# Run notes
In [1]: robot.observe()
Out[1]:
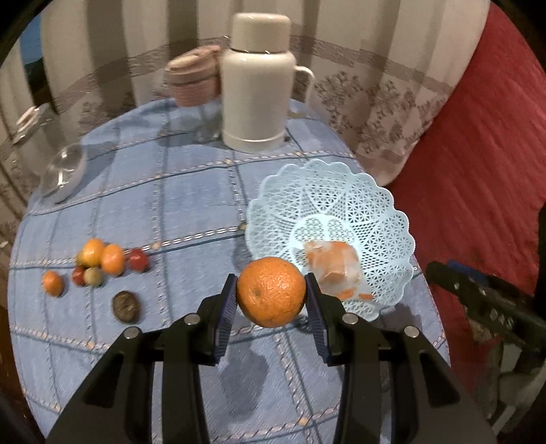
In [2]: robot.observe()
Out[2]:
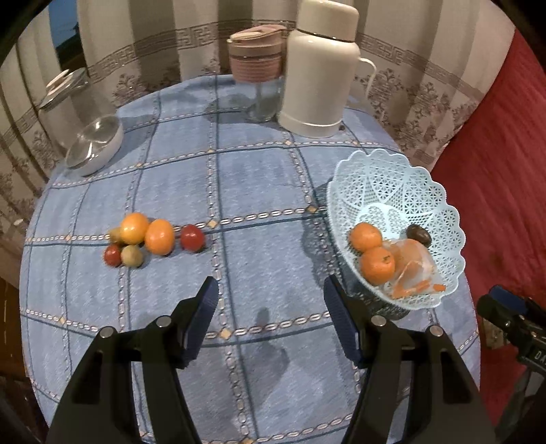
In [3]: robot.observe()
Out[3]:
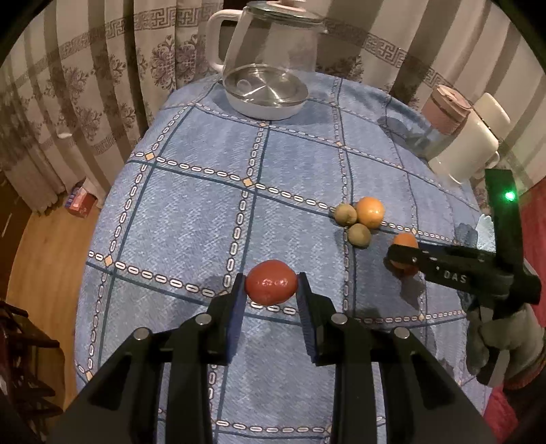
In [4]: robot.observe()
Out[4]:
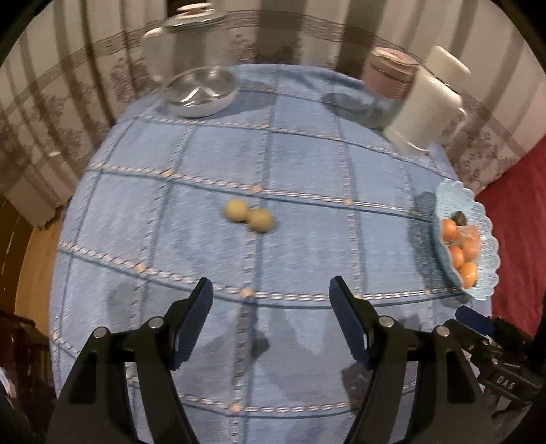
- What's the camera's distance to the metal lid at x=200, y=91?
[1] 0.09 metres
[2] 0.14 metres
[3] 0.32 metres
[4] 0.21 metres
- [3] 0.32 metres
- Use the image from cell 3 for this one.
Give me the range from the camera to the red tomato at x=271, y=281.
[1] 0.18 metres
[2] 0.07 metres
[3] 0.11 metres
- [3] 0.11 metres
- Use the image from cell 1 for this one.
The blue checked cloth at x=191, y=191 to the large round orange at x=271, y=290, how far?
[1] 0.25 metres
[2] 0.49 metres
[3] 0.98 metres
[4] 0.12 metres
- [1] 0.25 metres
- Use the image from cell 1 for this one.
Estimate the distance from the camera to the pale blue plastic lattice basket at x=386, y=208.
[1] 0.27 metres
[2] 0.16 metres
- [1] 0.27 metres
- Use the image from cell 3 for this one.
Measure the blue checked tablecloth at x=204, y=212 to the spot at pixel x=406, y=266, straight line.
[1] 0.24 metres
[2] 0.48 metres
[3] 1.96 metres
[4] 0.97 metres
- [1] 0.24 metres
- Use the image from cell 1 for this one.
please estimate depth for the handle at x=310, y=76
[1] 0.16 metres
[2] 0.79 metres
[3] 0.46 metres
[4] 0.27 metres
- [4] 0.27 metres
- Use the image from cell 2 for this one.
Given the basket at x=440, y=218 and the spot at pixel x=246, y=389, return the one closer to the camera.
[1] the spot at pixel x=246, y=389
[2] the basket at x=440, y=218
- [1] the spot at pixel x=246, y=389
